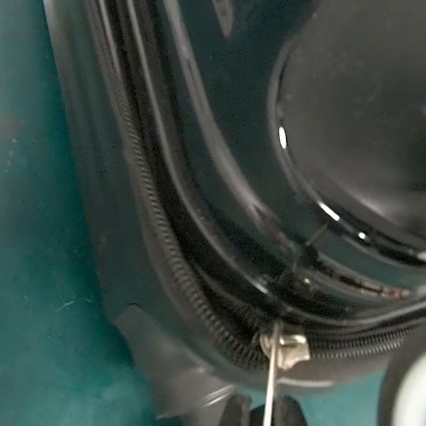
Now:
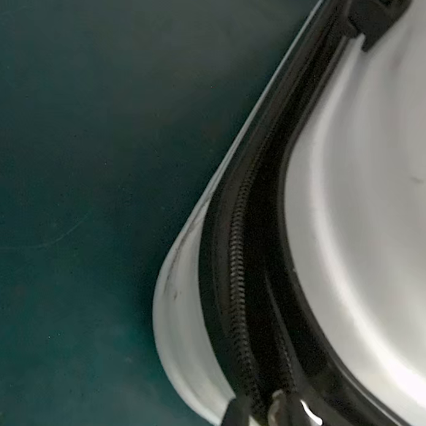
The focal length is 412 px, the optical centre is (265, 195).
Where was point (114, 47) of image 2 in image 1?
out of view
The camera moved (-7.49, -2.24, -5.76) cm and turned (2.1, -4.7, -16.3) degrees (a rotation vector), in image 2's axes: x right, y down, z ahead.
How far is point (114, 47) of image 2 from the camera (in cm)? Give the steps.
Same point in image 1: out of view, so can't triangulate
Depth by eye ≈ 26.9 cm
